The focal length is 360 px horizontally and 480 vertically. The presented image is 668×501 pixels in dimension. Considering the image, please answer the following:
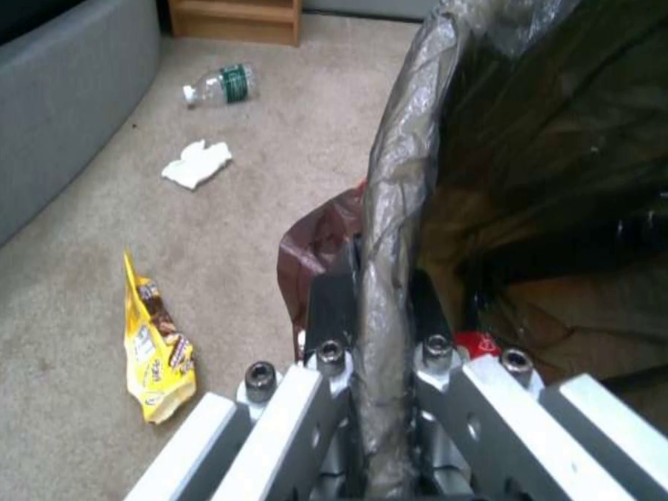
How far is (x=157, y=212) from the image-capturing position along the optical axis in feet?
2.062

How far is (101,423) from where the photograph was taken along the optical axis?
0.412 meters

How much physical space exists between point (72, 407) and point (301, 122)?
61.4 cm

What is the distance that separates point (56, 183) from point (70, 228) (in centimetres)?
7.9

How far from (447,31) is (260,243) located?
0.514 metres

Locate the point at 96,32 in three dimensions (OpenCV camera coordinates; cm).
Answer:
(-44.4, -30.6, 66.3)

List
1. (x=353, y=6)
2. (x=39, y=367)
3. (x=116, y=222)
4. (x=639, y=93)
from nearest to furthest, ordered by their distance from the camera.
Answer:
1. (x=639, y=93)
2. (x=39, y=367)
3. (x=116, y=222)
4. (x=353, y=6)

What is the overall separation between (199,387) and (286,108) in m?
0.594

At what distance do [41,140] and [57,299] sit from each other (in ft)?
0.706

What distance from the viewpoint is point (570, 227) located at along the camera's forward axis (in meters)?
0.203

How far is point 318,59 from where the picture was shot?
3.581 ft

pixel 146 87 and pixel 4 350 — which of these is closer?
pixel 4 350

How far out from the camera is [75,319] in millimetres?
489

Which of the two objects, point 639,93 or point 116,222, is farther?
point 116,222

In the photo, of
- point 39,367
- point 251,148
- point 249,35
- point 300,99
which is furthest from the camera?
point 249,35

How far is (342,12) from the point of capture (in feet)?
4.448

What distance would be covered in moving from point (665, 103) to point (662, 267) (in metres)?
0.080

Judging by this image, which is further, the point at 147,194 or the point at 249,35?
the point at 249,35

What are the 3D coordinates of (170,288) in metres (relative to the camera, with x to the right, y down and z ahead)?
(-0.243, 0.042, 0.534)

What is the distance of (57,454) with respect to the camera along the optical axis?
1.278ft

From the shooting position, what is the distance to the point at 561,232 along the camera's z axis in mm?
207

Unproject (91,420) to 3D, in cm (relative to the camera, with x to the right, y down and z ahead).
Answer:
(-28.3, 14.9, 41.4)

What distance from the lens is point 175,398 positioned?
1.365ft
